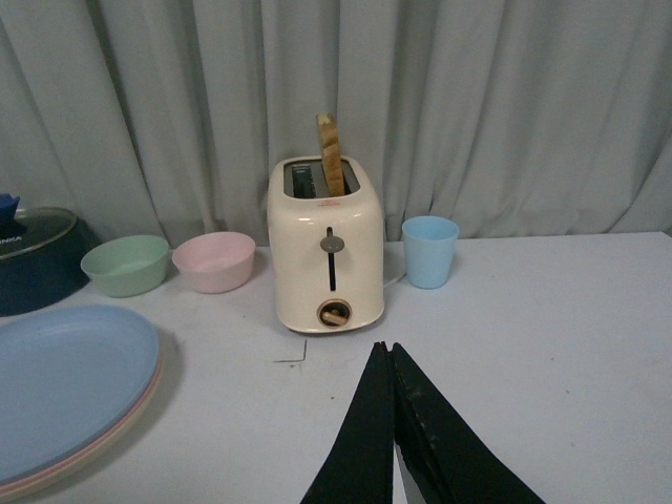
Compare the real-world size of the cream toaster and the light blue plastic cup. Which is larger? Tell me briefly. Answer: The cream toaster, at its longest.
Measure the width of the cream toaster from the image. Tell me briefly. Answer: Approximately 124 millimeters.
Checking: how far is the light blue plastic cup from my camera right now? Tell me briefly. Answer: 559 millimeters or so.
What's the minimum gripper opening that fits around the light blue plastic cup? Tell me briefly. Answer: Close to 65 millimeters.
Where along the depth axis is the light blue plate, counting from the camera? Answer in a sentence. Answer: The depth is 465 millimeters.
